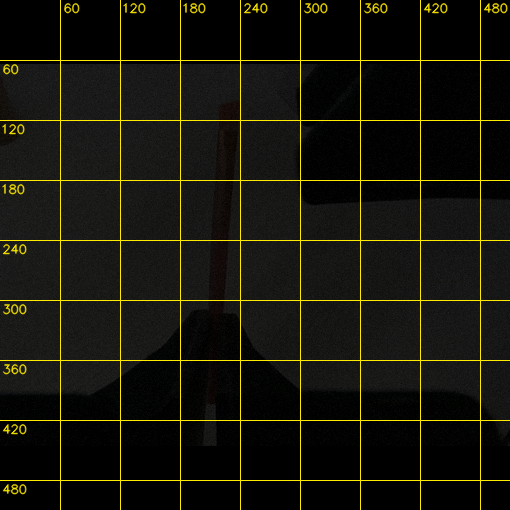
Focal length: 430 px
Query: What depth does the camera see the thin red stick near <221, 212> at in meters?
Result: 0.138m
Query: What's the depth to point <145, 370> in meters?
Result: 0.089m
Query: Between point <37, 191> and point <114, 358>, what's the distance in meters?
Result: 0.154m
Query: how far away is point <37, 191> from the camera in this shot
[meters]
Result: 0.345m
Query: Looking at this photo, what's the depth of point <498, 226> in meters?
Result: 0.464m
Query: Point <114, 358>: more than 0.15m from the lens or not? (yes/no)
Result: yes
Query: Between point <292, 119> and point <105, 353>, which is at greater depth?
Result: point <292, 119>
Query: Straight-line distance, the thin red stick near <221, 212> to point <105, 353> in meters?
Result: 0.222m
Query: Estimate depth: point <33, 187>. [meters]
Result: 0.345m
